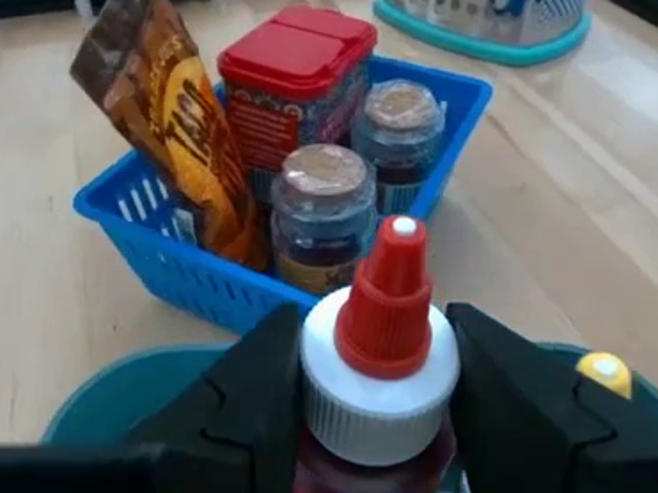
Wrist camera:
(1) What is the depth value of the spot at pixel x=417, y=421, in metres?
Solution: I'd say 0.088 m.
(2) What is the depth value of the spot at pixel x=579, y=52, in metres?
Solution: I'd say 0.409 m.
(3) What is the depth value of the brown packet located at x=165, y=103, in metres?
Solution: I'd say 0.187 m.
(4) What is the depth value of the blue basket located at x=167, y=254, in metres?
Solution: I'd say 0.191 m.
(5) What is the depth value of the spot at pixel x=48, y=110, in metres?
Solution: I'd say 0.351 m.
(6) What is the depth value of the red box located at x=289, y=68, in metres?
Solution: I'd say 0.216 m.
